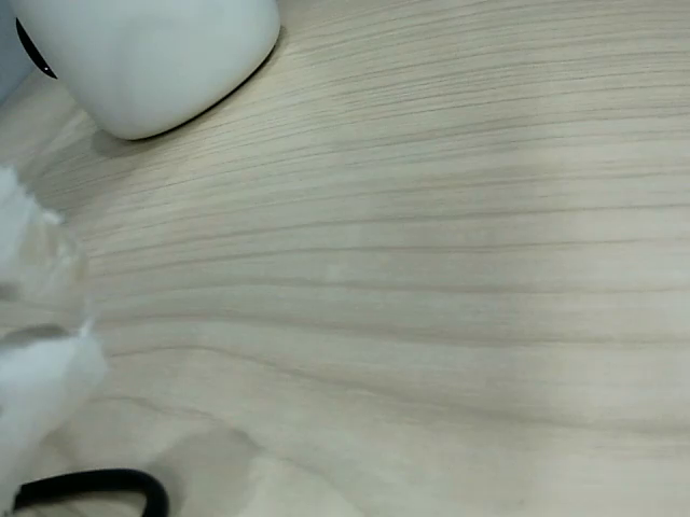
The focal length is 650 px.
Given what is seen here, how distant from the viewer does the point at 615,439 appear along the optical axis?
7.3cm

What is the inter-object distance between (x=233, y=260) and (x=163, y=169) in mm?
55

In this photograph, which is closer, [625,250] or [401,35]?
[625,250]

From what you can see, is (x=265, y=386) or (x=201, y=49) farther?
(x=201, y=49)

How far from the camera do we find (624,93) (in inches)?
4.04

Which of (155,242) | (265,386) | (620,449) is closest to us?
(620,449)

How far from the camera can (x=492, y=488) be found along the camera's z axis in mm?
77

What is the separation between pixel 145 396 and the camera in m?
0.115

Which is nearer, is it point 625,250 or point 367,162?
point 625,250

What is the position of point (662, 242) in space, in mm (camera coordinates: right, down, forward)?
(42, -4, 84)

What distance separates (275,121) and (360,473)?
0.312 ft

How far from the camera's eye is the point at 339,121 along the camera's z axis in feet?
0.455

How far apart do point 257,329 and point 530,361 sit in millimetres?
50

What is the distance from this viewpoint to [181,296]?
0.128 meters

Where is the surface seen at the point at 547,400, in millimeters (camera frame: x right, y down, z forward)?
(23, 17, 81)

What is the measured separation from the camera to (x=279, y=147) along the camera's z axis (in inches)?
5.67

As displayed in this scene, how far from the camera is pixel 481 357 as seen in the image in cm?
8.9

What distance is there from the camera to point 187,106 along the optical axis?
0.536 feet

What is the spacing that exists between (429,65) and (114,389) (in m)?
0.097

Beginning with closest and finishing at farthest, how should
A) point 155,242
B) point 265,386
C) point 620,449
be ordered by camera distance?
point 620,449
point 265,386
point 155,242

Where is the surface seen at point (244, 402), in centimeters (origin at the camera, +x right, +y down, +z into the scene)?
(-2.2, 2.1, 10.3)

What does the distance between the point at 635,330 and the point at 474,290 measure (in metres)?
0.027

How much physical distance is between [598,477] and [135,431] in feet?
0.271
